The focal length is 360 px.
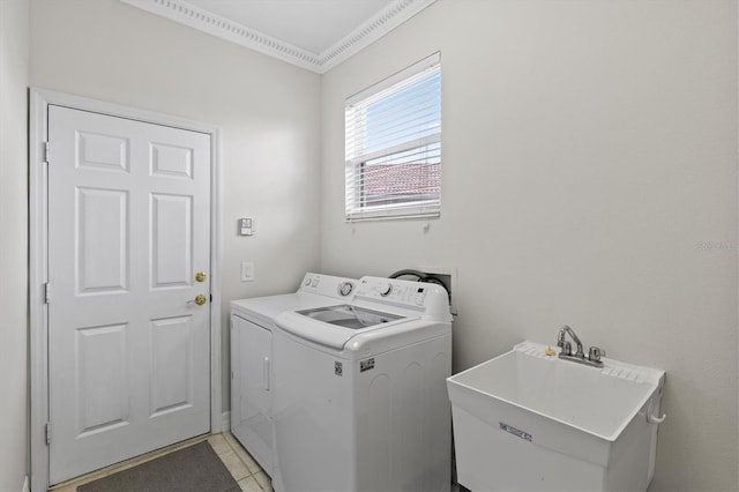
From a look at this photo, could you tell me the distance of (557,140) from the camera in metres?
1.48

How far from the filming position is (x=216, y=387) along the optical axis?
2312 millimetres

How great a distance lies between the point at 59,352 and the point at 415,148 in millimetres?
2180

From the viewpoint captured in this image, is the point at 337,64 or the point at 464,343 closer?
the point at 464,343

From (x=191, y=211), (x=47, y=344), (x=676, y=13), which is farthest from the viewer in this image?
(x=191, y=211)

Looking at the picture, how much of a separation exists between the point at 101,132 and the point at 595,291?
2.48 m

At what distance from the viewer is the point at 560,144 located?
1.47 m

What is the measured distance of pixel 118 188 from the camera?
6.45ft

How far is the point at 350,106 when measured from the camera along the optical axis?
8.41ft

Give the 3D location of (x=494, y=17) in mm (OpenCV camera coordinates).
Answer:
(588, -1071, 1688)

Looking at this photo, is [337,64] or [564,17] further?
[337,64]

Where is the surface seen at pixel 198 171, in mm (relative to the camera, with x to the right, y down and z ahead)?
(-1066, -463, 2234)

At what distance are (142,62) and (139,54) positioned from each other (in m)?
0.04

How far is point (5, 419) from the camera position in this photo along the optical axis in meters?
1.24

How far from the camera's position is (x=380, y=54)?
2.29 m

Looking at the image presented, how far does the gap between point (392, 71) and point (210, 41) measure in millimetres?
1161

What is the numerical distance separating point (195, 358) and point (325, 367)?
1246 millimetres

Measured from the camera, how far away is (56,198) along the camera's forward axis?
180 cm

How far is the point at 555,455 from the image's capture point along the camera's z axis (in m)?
0.98

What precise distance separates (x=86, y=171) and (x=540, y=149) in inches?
88.1

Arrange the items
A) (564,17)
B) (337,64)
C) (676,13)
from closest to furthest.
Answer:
(676,13) → (564,17) → (337,64)

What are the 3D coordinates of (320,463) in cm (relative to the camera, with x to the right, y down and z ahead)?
(-20, 90, 148)

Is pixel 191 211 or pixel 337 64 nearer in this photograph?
pixel 191 211
